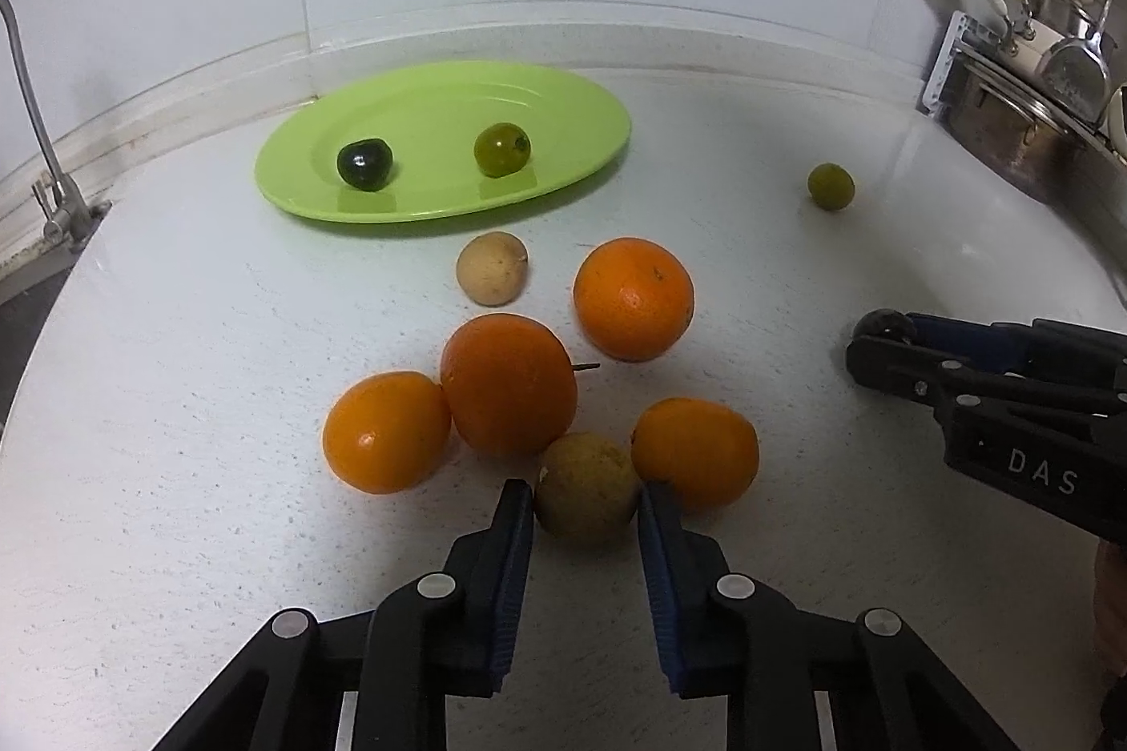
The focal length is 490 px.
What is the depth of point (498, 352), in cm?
12.3
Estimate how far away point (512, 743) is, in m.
0.093
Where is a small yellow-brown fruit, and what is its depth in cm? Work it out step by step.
Pixel: (587, 483)
Endpoints: (573, 546), (600, 434)
Apparent size = √((600 - 573)² + (546 - 434)²) = 115 px
True size ≈ 2.8 cm
Distance = focal length · true size / apparent size = 490 · 2.8 / 115 = 11.9 cm
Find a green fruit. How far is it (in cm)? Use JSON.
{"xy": [501, 149], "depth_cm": 21.4}
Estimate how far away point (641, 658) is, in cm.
11.0
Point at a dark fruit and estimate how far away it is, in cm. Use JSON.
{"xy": [364, 163], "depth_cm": 20.4}
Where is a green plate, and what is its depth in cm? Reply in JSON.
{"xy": [567, 107], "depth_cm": 27.9}
